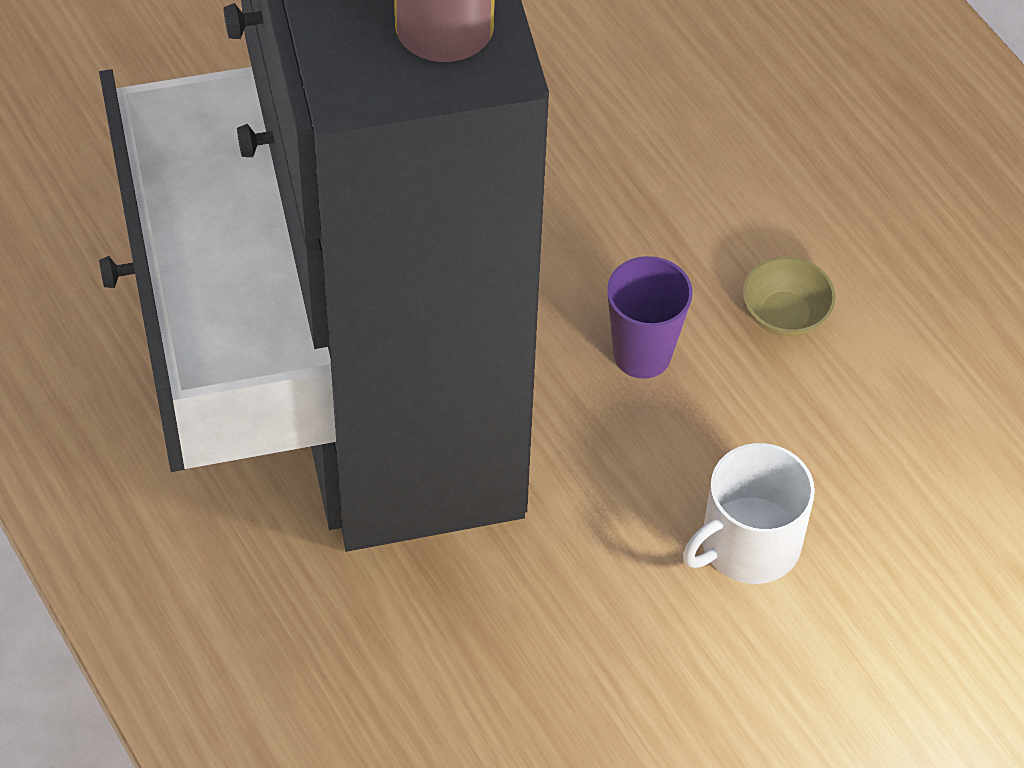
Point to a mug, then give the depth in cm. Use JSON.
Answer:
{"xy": [754, 514], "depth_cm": 227.9}

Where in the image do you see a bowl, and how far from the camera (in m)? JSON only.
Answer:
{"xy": [788, 296], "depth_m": 2.412}

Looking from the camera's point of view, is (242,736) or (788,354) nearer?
(242,736)

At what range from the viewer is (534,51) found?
5.919 feet

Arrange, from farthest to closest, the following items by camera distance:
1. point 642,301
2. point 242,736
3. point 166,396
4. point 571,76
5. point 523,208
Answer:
point 571,76
point 642,301
point 242,736
point 166,396
point 523,208

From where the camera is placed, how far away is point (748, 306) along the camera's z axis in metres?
2.371

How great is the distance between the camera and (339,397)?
6.697ft

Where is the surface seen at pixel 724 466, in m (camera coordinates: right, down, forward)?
(0.188, 0.073, 2.217)

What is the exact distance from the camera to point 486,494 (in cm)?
222.5

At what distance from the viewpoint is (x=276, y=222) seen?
2.254 metres

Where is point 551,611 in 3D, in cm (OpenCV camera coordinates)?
(3.5, 20.2, 222.5)

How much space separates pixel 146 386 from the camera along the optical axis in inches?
92.35

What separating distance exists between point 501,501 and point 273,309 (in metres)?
0.265

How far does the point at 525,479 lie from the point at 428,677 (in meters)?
0.194

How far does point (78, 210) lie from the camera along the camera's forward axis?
2456mm

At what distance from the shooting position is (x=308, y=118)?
1783 millimetres

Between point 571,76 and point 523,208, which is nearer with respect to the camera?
point 523,208

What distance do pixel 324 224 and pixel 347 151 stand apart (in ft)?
0.273

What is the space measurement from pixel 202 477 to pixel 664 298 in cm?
45.8
